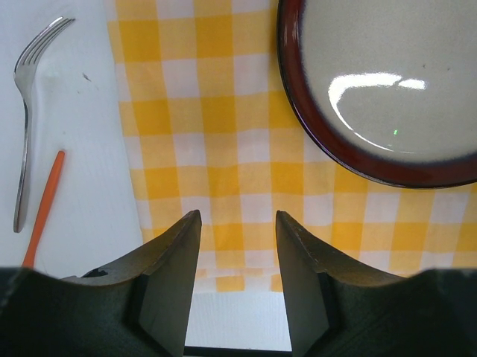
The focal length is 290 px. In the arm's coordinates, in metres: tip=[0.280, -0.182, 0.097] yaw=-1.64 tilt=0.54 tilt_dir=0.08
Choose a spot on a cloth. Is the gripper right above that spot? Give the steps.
Cloth: at (218, 144)
Spot straight below the gripper: (247, 171)
Offset right in the picture ~ -0.021 m
Offset up in the picture ~ 0.021 m
Picture right, in the arm's axes = (cos(yaw), sin(yaw)) = (cos(-1.64), sin(-1.64)) = (-0.069, -0.998)
Picture up, in the arm's axes = (-sin(yaw), cos(yaw)) = (0.998, -0.069)
Move = offset right * picture right + offset up * picture up = -0.021 * (-0.069, -0.998) + 0.021 * (0.998, -0.069) = (0.022, 0.020) m
New position = tip + move = (0.280, -0.182) + (0.022, 0.020) = (0.302, -0.162) m
Distance to move = sqrt(0.022**2 + 0.020**2) = 0.030 m
Lined up (within 0.02 m)? 0.030 >= 0.02, so no
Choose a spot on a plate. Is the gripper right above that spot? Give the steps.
Plate: at (380, 74)
Spot straight below the gripper: (247, 171)
Offset right in the picture ~ 0.084 m
Offset up in the picture ~ 0.069 m
Picture right, in the arm's axes = (cos(yaw), sin(yaw)) = (cos(-1.64), sin(-1.64)) = (-0.069, -0.998)
Picture up, in the arm's axes = (-sin(yaw), cos(yaw)) = (0.998, -0.069)
Move = offset right * picture right + offset up * picture up = 0.084 * (-0.069, -0.998) + 0.069 * (0.998, -0.069) = (0.063, -0.089) m
New position = tip + move = (0.280, -0.182) + (0.063, -0.089) = (0.343, -0.271) m
Distance to move = sqrt(0.063**2 + (-0.089)**2) = 0.109 m
Lined up (within 0.02 m)? 0.109 >= 0.02, so no
